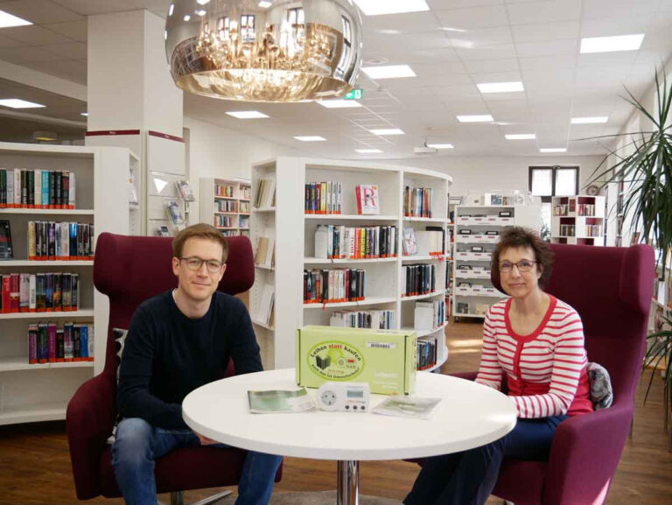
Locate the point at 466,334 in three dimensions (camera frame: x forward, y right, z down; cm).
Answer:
(793, 166, 104)

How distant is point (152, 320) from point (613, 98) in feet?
27.8

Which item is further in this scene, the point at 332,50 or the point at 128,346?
the point at 128,346

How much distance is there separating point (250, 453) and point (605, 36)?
579 cm

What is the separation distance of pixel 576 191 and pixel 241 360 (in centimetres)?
1418

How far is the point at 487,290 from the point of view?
8930 millimetres

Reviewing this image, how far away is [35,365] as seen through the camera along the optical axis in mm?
3604

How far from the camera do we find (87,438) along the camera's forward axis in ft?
6.55

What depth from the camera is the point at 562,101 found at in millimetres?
9141

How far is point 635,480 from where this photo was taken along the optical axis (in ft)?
10.6

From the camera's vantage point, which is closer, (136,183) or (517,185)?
(136,183)

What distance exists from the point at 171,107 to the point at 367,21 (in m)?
2.04

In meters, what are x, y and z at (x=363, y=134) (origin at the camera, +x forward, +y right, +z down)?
(12.61, 0.56, -2.38)

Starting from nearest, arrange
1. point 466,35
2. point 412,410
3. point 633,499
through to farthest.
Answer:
point 412,410
point 633,499
point 466,35

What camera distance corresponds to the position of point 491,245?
9086 mm

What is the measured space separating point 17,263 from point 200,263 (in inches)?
77.6

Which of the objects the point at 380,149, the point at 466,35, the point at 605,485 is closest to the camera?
the point at 605,485

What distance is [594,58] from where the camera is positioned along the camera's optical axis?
689cm

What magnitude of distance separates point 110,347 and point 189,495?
0.86 m

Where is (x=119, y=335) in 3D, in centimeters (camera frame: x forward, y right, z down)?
(249, -86, 33)

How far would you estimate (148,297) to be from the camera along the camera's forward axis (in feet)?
8.62

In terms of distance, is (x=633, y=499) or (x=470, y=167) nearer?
(x=633, y=499)

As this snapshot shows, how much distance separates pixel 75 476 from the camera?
199 centimetres
